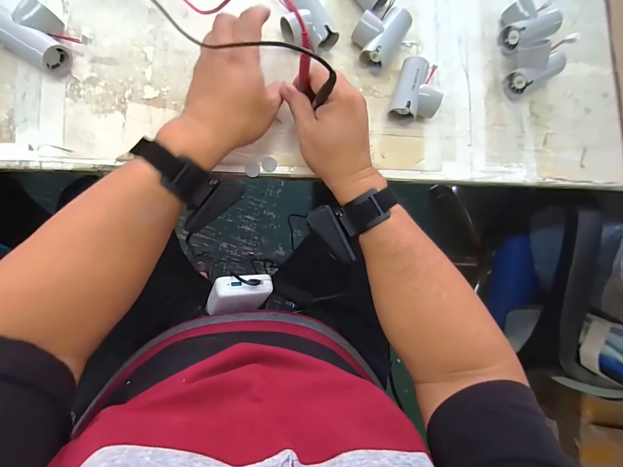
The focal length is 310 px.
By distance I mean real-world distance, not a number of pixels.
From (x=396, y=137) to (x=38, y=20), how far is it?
1.342 feet

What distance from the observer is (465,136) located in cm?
41.1

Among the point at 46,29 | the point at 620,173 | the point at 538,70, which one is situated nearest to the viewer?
the point at 46,29

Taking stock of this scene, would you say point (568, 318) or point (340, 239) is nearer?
point (340, 239)

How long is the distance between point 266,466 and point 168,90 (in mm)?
384

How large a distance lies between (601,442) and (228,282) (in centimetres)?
125.6

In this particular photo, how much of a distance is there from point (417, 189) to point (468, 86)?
2.715ft

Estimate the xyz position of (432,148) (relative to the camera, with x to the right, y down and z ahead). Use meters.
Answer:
(0.158, -0.111, 0.401)

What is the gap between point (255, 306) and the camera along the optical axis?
1.367 feet

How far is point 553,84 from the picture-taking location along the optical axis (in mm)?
435

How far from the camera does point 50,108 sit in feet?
1.108

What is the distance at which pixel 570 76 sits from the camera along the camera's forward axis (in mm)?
441

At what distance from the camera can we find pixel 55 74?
33.4 centimetres

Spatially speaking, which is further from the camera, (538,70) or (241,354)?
(538,70)

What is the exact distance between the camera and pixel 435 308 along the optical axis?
289mm

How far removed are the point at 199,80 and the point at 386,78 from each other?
234 millimetres

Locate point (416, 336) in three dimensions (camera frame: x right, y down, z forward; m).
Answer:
(0.104, 0.103, 0.305)

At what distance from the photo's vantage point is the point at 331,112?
0.300 metres

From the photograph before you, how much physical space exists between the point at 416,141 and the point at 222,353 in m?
0.338

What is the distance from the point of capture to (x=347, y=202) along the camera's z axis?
0.322 metres

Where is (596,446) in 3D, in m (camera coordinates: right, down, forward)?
(0.860, 0.642, 0.923)

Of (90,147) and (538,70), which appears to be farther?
(538,70)

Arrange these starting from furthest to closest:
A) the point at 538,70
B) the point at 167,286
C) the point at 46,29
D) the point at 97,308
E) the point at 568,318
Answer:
1. the point at 167,286
2. the point at 568,318
3. the point at 538,70
4. the point at 46,29
5. the point at 97,308
